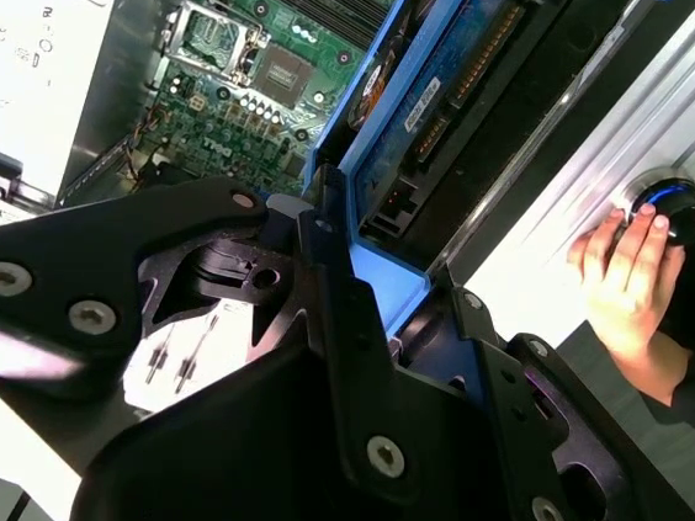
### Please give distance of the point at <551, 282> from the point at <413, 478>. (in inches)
Somewhere around 20.6 in.

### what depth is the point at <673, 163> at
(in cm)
Roughly 47.3 cm.

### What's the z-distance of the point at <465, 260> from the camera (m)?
I'd say 0.319 m.

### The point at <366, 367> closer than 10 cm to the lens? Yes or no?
yes

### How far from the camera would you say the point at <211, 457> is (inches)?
2.5 in or so.

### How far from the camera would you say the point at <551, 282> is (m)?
It's 0.544 m away.

